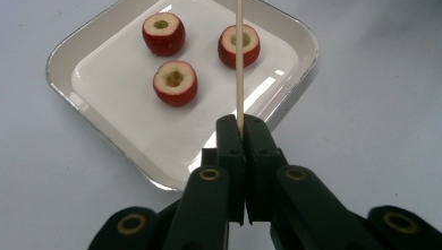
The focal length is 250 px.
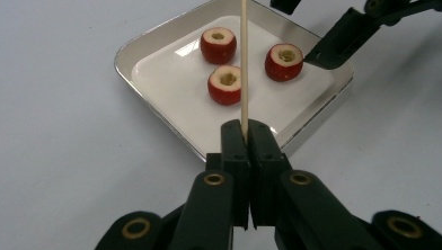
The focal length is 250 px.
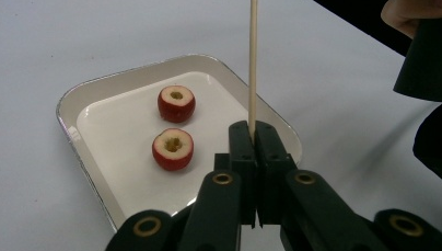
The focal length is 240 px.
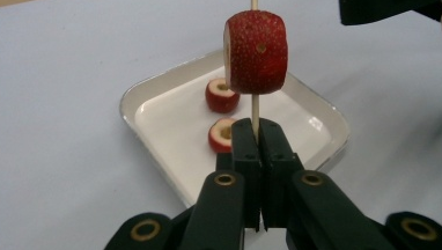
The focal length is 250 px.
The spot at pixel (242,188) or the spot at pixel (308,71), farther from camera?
spot at pixel (308,71)
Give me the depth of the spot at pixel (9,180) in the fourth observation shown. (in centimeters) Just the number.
17.5
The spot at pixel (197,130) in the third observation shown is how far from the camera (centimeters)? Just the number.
20.2
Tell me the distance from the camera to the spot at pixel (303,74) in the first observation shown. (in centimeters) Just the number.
16.5
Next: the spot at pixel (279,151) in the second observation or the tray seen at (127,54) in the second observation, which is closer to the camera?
spot at pixel (279,151) in the second observation
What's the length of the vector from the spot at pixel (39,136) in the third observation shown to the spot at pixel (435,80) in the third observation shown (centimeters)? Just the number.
24.3
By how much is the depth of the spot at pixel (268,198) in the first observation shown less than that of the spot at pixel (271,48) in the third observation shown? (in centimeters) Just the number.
24.2
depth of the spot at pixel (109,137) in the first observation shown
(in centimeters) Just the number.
15.0
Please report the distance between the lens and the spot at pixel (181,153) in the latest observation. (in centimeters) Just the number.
19.7
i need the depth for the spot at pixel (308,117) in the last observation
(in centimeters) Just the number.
23.0
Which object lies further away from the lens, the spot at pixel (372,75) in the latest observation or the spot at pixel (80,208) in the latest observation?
spot at pixel (372,75) in the latest observation
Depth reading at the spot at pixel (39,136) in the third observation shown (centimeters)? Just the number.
17.4
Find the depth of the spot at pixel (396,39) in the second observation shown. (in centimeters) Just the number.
24.6
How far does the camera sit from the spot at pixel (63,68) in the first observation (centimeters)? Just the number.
17.3
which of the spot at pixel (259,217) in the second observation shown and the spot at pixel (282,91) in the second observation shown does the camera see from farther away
spot at pixel (282,91) in the second observation shown
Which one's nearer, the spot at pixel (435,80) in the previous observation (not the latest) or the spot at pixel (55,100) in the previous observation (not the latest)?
spot at pixel (435,80) in the previous observation (not the latest)
